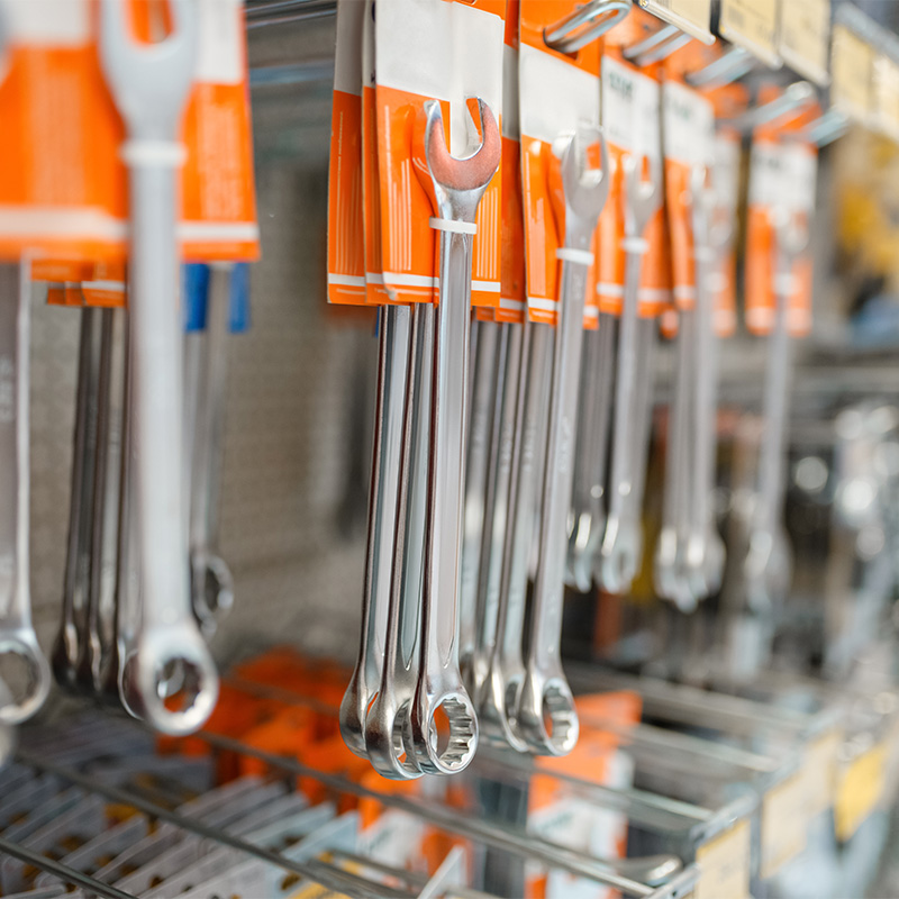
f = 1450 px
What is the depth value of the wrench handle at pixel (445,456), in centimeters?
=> 43.9 centimeters
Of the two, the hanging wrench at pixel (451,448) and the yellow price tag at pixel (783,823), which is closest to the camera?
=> The hanging wrench
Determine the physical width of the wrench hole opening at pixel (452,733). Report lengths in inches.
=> 0.6 inches
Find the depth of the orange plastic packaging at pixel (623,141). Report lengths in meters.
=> 0.551 meters
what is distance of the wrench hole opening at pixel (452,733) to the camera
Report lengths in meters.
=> 0.447 meters
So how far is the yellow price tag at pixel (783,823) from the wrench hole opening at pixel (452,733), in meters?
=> 0.266 meters
